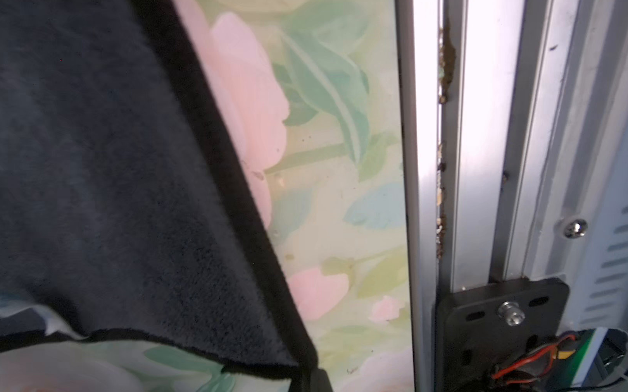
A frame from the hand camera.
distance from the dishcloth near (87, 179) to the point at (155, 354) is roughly 0.108 meters
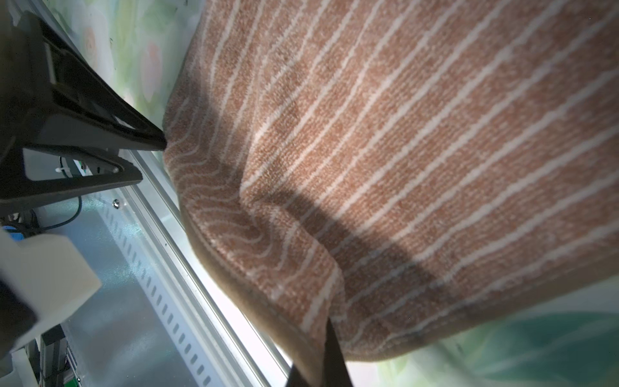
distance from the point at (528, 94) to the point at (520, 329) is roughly 0.082 meters
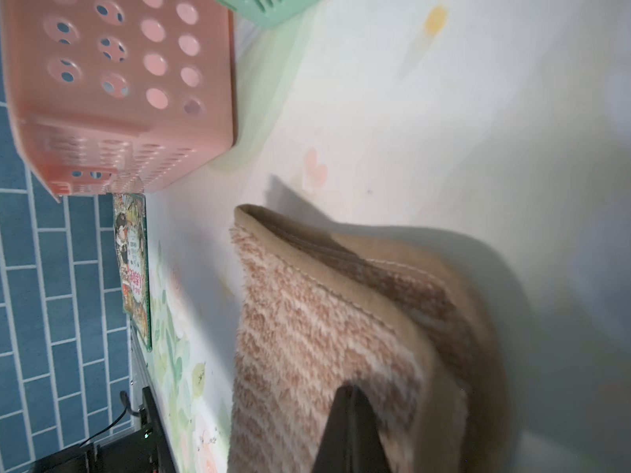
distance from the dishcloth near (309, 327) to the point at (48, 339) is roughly 0.723 meters
